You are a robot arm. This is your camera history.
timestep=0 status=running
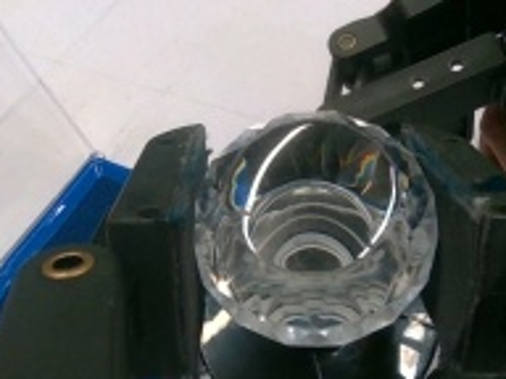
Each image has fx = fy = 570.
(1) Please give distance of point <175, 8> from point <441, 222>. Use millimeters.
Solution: roughly 313 mm
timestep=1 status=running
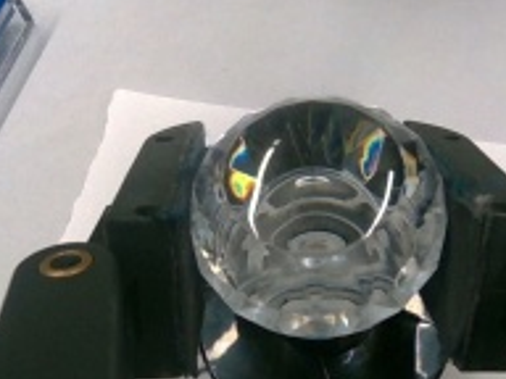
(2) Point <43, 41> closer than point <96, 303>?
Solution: no
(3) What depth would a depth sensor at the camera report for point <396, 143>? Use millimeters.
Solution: Approximately 87 mm.
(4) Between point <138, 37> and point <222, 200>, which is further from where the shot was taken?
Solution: I'd go with point <138, 37>.
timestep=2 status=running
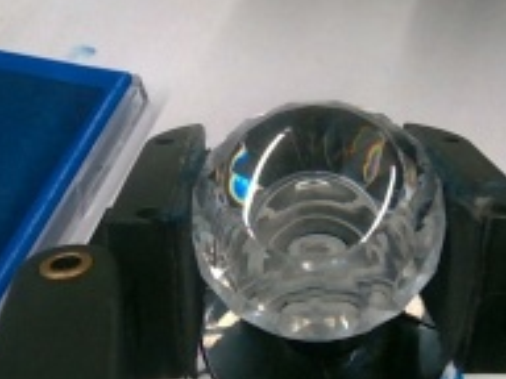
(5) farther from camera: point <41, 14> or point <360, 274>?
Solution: It's point <41, 14>.
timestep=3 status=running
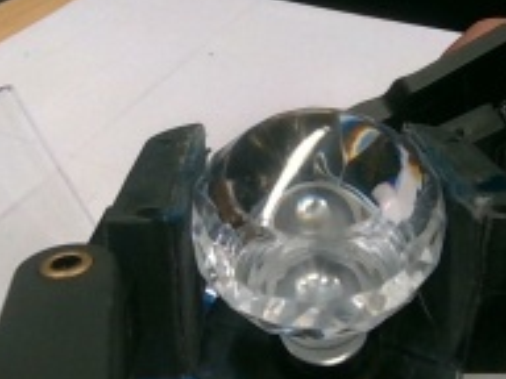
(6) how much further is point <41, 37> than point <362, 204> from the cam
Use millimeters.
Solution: Roughly 399 mm.
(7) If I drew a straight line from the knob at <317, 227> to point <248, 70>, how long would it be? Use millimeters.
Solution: Somewhere around 372 mm.
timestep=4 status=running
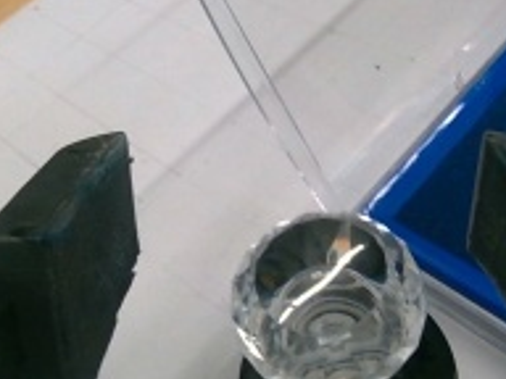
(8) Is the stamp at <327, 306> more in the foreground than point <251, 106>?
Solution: yes
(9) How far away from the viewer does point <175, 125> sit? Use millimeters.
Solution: I'd estimate 228 mm.
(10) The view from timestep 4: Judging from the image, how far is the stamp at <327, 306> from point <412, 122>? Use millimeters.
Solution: Estimated: 121 mm.
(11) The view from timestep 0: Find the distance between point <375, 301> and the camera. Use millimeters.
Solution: About 84 mm from the camera.
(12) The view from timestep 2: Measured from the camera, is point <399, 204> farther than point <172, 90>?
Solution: no
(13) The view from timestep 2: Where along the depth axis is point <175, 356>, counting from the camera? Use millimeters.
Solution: Approximately 85 mm.
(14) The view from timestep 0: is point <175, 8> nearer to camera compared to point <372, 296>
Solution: no
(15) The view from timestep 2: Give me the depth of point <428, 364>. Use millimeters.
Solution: Approximately 98 mm.
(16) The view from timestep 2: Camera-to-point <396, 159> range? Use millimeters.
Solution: Roughly 84 mm from the viewpoint.
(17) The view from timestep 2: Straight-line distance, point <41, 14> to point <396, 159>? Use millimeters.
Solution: Roughly 236 mm.
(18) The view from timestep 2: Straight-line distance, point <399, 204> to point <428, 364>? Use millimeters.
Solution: Looks like 35 mm.
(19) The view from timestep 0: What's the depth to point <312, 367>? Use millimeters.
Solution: Around 102 mm.
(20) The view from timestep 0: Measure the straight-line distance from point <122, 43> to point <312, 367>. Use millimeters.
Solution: I get 288 mm.
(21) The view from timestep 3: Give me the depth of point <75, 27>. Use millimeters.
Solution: 495 mm or so.
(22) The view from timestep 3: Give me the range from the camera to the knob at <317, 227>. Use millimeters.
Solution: Close to 80 mm.
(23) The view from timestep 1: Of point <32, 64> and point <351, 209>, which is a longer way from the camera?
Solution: Point <32, 64> is further.
